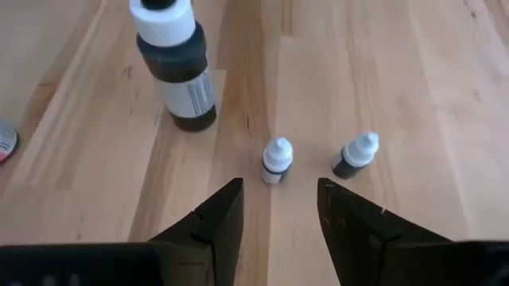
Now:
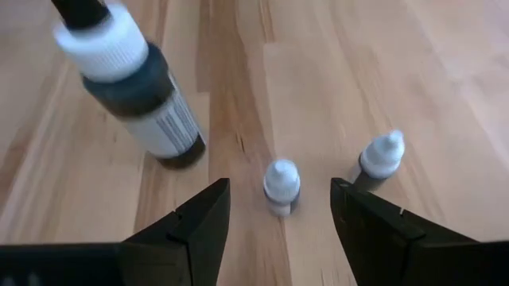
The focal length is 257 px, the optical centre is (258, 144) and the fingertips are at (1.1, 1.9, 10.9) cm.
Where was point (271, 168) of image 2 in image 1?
[272, 143]
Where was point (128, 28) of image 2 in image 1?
[186, 10]
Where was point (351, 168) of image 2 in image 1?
[334, 156]
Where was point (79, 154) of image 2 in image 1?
[104, 102]
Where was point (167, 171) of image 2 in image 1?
[179, 131]
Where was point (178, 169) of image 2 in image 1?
[190, 131]
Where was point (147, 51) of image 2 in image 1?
[194, 30]
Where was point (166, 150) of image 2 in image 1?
[187, 114]
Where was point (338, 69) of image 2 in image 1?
[341, 72]
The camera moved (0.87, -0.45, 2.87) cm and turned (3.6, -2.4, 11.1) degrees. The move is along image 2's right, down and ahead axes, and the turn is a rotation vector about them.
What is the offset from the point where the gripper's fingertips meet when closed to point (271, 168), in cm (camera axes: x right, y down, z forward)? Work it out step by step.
In image 1: (272, 143)
Lens distortion: small
Without the rotation = (272, 143) rotated by (-3.6, 2.4, -11.1) degrees = (284, 155)
Parallax in x = 284 - 271 = 13 px
Pixels from centre = 284 - 258 = 26 px
Depth = (focal length * move right - pixels from centre * move ahead) / parallax = (257 * 0.87 - 26 * 2.87) / 13 = (223.59 - 74.62) / 13 = 148.97 / 13 = 11.5 cm
Right of the camera = (x - centre x) * depth / focal length = (271 - 258) * 11.5 / 257 = 0.6 cm
Down from the camera = (y - centre y) * depth / focal length = (168 - 144) * 11.5 / 257 = 1.1 cm
Offset = (right, down, depth) - fingertips = (0.6, 1.1, 11.5) - (1.1, 1.9, 10.9) = (-0.5, -0.8, 0.6) cm
Would closing now pinch that exact spot? maybe
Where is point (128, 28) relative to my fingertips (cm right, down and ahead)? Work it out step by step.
In image 1: (186, 10)
Lens distortion: small
Without the rotation = (186, 10) rotated by (-3.6, 2.4, -11.1) degrees = (177, 46)
Parallax in x = 177 - 128 = 49 px
Pixels from centre = 177 - 258 = -81 px
Depth = (focal length * move right - pixels from centre * move ahead) / parallax = (257 * 0.87 - (-81) * 2.87) / 49 = (223.59 - (-232.47)) / 49 = 456.06 / 49 = 9.3 cm
Right of the camera = (x - centre x) * depth / focal length = (128 - 258) * 9.3 / 257 = -4.7 cm
Down from the camera = (y - centre y) * depth / focal length = (28 - 144) * 9.3 / 257 = -4.2 cm
Offset = (right, down, depth) - fingertips = (-4.7, -4.2, 9.3) - (1.1, 1.9, 10.9) = (-5.8, -6.1, -1.6) cm
Would closing now pinch that exact spot? no
